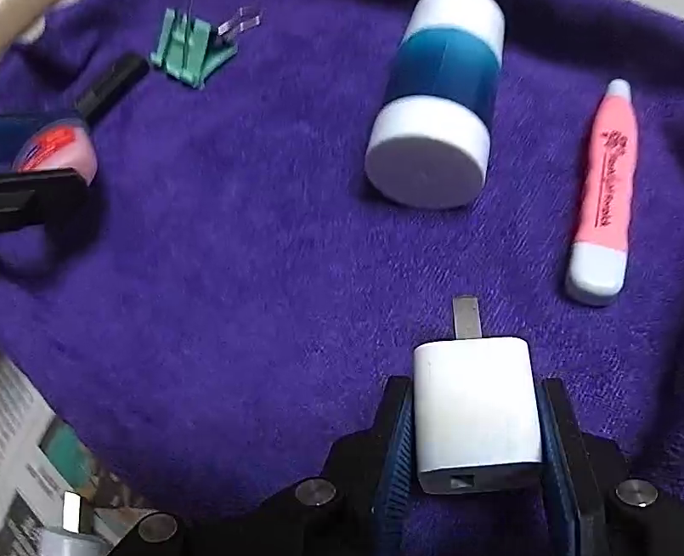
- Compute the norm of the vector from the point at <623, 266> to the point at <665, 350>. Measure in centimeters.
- Approx. 2.7 centimeters
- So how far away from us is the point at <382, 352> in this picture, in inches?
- Approx. 5.7 inches
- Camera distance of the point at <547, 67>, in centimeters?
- Approx. 18.1 centimeters
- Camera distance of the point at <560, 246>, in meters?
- Approx. 0.147 meters
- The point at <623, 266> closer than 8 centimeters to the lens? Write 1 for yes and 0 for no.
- 0
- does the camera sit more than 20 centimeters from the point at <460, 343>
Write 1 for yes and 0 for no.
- 0
